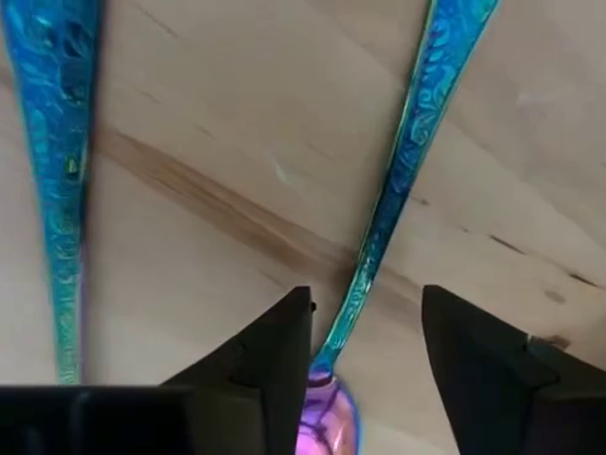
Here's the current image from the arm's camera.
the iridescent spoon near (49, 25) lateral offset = left 0.068 m
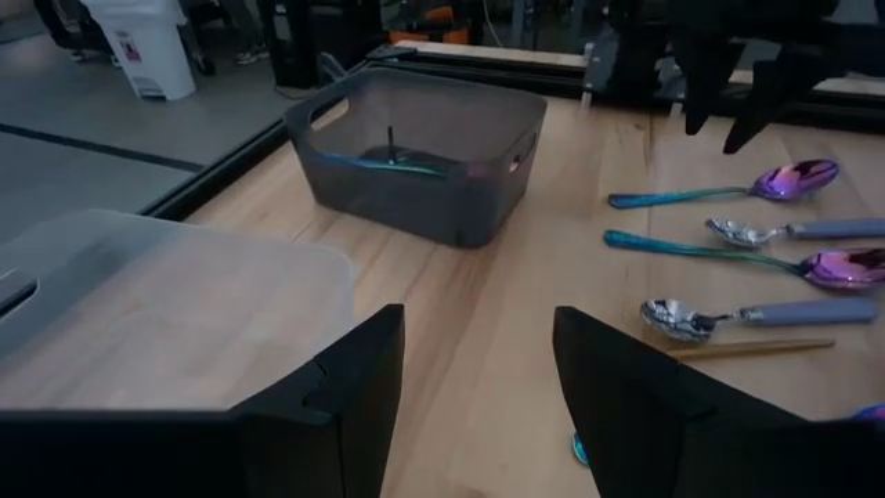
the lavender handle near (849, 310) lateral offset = right 0.256 m
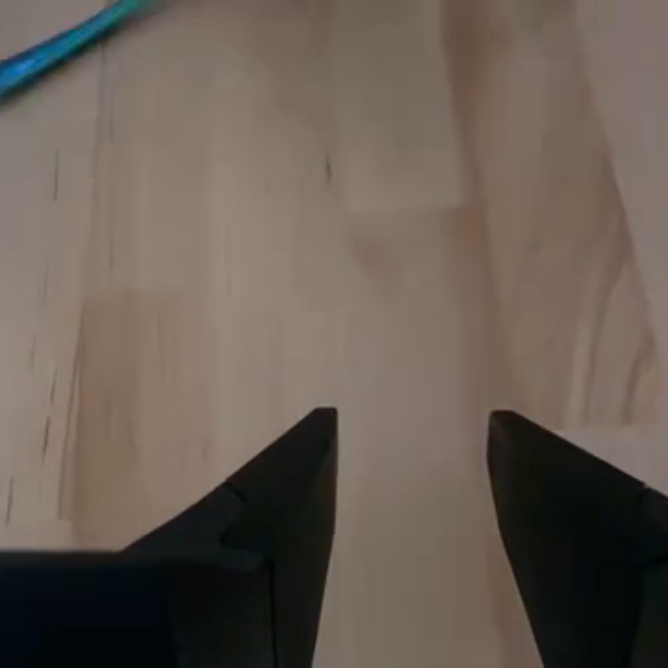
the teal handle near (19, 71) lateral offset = left 0.143 m
